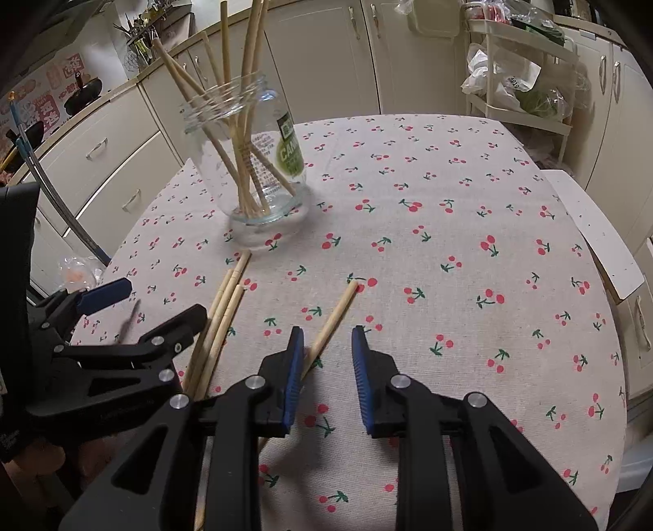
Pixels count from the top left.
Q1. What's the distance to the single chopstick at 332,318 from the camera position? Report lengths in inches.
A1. About 5 in

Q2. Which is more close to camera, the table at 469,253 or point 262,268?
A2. The table at 469,253

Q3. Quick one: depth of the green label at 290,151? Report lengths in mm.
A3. About 163 mm

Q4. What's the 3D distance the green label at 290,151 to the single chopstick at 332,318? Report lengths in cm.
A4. About 12 cm

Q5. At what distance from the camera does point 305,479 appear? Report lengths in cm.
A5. About 9 cm

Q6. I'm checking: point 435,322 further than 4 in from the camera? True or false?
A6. True

